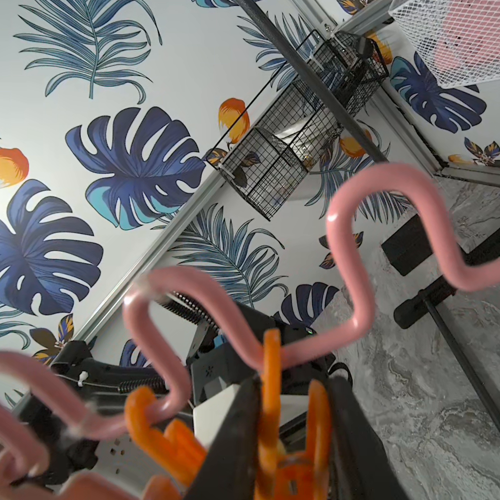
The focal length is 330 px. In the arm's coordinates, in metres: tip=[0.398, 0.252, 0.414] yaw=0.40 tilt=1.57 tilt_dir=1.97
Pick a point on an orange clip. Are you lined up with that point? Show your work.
Orange clip: pixel (315, 435)
Where the gripper would land if lowered straight down: (310, 406)
Offset right in the image ≈ -0.001 m
Offset up in the image ≈ -0.007 m
Image right, in the arm's axes = (cos(yaw), sin(yaw)) = (cos(0.40), sin(0.40)) = (0.921, 0.389)
Image up, in the arm's axes = (-sin(yaw), cos(yaw)) = (-0.389, 0.921)
Move = offset right × image right + offset up × image up = -0.001 × (0.921, 0.389) + (-0.007) × (-0.389, 0.921) = (0.002, -0.007) m
Goal = tip + move = (0.398, 0.252) + (0.002, -0.007) = (0.400, 0.245) m
Distance to move = √(0.002² + (-0.007)²) = 0.007 m
Lined up (within 0.02 m)? 0.007 < 0.02, so yes
